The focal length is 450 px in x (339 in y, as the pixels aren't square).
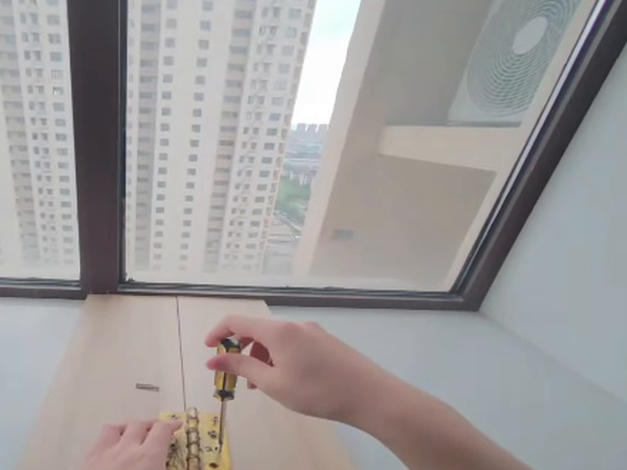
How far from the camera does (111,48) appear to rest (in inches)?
24.58

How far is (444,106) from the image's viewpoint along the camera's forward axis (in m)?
1.708

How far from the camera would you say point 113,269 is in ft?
2.442

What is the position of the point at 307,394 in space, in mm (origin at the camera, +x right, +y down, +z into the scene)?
(-3, 136, 284)

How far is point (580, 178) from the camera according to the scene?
857mm

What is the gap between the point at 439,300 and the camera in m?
1.046

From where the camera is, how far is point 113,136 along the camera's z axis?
2.208 ft

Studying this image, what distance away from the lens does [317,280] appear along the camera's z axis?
6.570 feet

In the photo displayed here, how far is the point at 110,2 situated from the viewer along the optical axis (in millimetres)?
612

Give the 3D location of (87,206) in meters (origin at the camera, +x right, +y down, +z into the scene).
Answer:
(-0.368, -0.071, 0.692)

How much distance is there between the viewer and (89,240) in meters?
0.714

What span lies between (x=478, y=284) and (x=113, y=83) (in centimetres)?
81.5

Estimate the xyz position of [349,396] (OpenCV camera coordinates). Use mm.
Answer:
(22, 130, 275)
